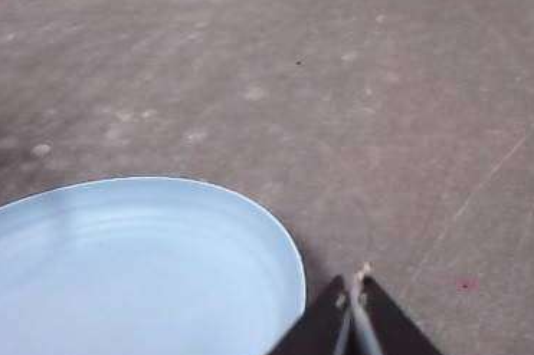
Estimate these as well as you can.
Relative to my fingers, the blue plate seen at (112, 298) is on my left.
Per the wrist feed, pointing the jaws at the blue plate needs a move down.
